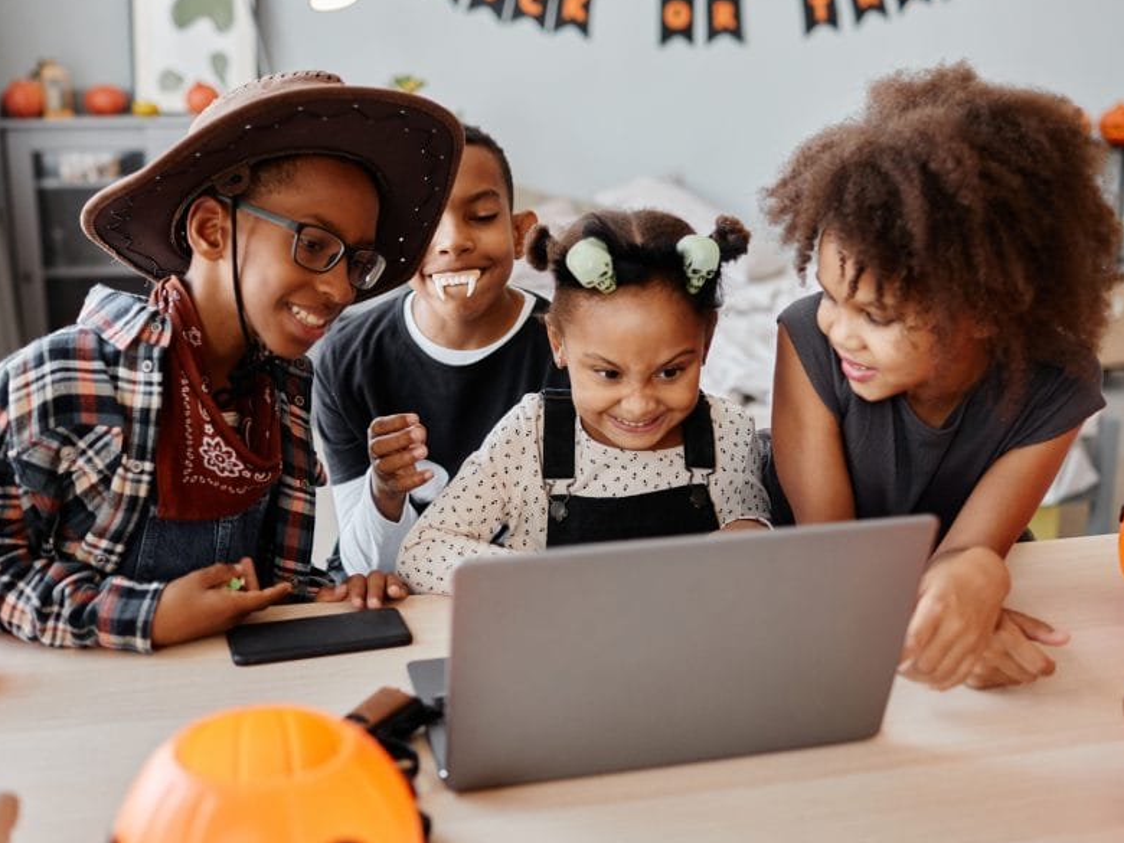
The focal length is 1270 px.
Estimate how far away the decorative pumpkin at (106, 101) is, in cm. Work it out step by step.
Edge pixels: (81, 99), (131, 99)
Actual size across the line of sight ≈ 17.0 cm
Size in the image = 131 - 81 = 50 px
Distance = focal length * actual size / size in the image = 1270 * 17.0 / 50 = 431.8 cm
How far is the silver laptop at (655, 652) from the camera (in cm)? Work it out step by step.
Edge pixels: (445, 679), (908, 625)
Actual size across the line of sight ≈ 31.4 cm
Size in the image = sqrt((908 - 445)^2 + (679 - 625)^2) = 466 px
Distance = focal length * actual size / size in the image = 1270 * 31.4 / 466 = 85.6 cm
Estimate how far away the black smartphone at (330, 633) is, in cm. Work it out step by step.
Edge pixels: (228, 646), (408, 626)
Actual size across the line of sight ≈ 15.8 cm
Size in the image = sqrt((408 - 228)^2 + (646 - 626)^2) = 181 px
Distance = focal length * actual size / size in the image = 1270 * 15.8 / 181 = 110.9 cm
